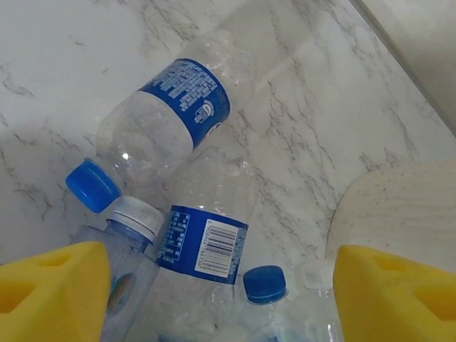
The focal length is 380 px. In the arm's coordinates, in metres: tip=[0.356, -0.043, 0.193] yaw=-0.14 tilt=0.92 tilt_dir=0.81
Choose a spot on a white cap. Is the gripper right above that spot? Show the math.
White cap: pixel (136, 214)
Going straight down, the gripper lands at: (49, 232)
Gap right in the image ≈ 0.039 m
Gap up in the image ≈ 0.012 m
Image right, in the arm's axes = (cos(yaw), sin(yaw)) = (cos(-0.14), sin(-0.14)) = (0.990, -0.140)
Image up, in the arm's axes = (-sin(yaw), cos(yaw)) = (0.140, 0.990)
Move = gap right × image right + gap up × image up = 0.039 × (0.990, -0.140) + 0.012 × (0.140, 0.990) = (0.040, 0.006) m
Target = tip + move = (0.356, -0.043) + (0.040, 0.006) = (0.396, -0.037) m
Distance to move = √(0.040² + 0.006²) = 0.040 m
Lined up (within 0.02 m)? 0.040 ≥ 0.02, so no
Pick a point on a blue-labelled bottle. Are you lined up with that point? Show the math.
Blue-labelled bottle: pixel (147, 137)
Going straight down, the gripper lands at: (49, 232)
Gap right in the image ≈ 0.044 m
Gap up in the image ≈ 0.060 m
Image right, in the arm's axes = (cos(yaw), sin(yaw)) = (cos(-0.14), sin(-0.14)) = (0.990, -0.140)
Image up, in the arm's axes = (-sin(yaw), cos(yaw)) = (0.140, 0.990)
Move = gap right × image right + gap up × image up = 0.044 × (0.990, -0.140) + 0.060 × (0.140, 0.990) = (0.052, 0.053) m
Target = tip + move = (0.356, -0.043) + (0.052, 0.053) = (0.408, 0.010) m
Distance to move = √(0.052² + 0.053²) = 0.074 m
Lined up (within 0.02 m)? 0.074 ≥ 0.02, so no
